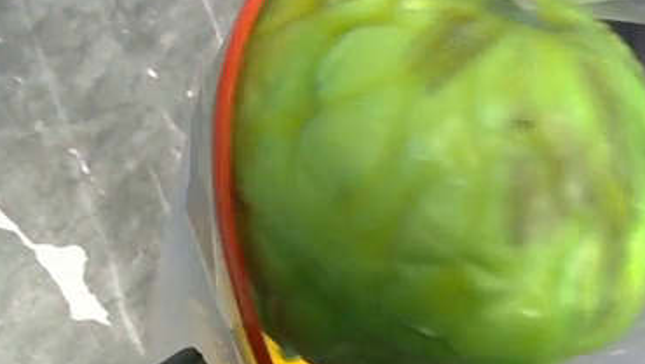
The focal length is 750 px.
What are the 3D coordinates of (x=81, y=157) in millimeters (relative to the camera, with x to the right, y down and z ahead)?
(-92, -8, 297)

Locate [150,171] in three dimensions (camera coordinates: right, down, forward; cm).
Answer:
(-6.9, -0.3, 31.3)

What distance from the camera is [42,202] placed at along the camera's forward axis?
286mm

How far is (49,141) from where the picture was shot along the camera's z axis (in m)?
0.291

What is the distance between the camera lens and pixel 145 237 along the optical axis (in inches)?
12.12

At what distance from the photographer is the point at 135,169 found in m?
0.309

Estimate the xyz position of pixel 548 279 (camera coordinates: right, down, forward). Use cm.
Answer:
(3.4, 1.5, 11.2)

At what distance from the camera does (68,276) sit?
0.287m

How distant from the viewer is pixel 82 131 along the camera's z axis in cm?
29.9

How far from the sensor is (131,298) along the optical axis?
0.301 meters

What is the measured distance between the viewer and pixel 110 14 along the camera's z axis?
12.28 inches

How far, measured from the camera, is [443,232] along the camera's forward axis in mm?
115
